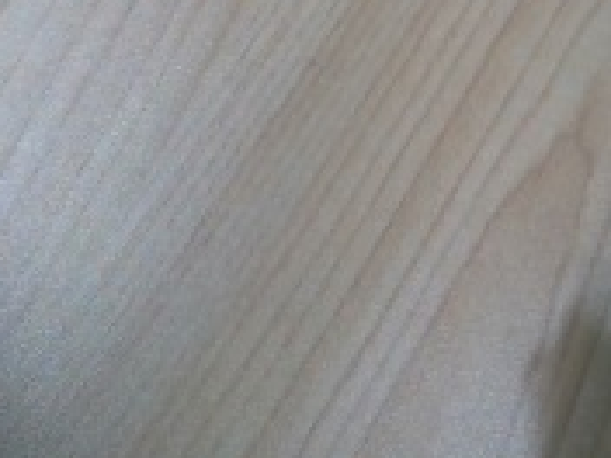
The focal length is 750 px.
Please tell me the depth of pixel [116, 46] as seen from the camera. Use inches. The camera is 4.5in from pixel [116, 46].
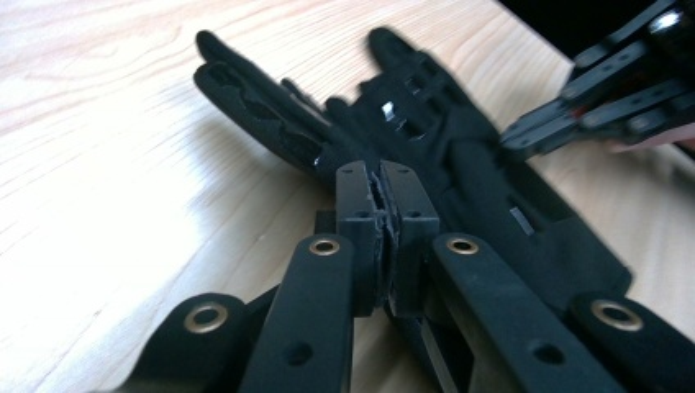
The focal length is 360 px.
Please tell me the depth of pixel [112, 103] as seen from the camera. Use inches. The camera is 6.3in from pixel [112, 103].
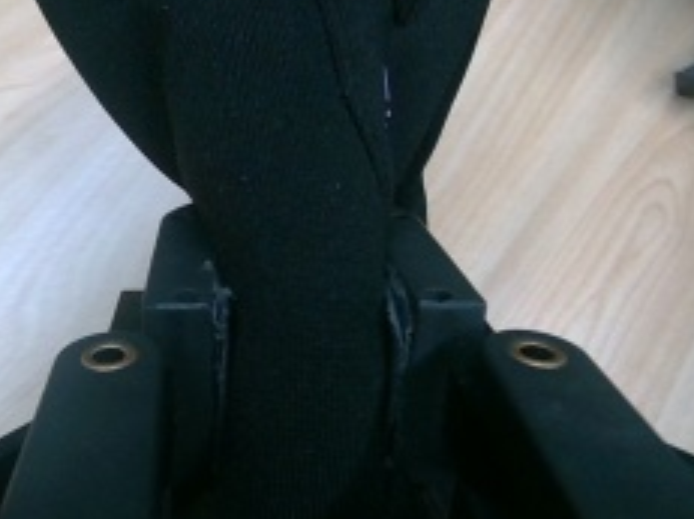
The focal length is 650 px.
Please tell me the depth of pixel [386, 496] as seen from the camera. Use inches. The camera is 3.6in from pixel [386, 496].
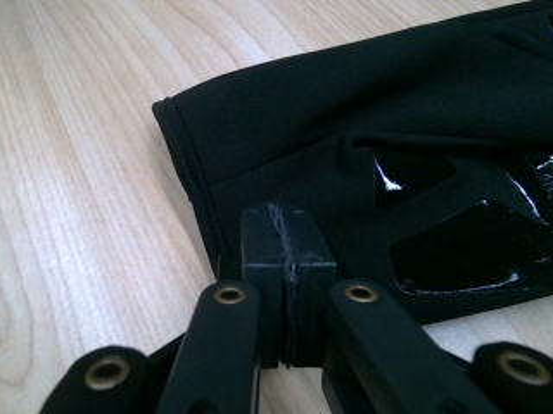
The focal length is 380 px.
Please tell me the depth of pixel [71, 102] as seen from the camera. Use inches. The camera is 5.4in from pixel [71, 102].
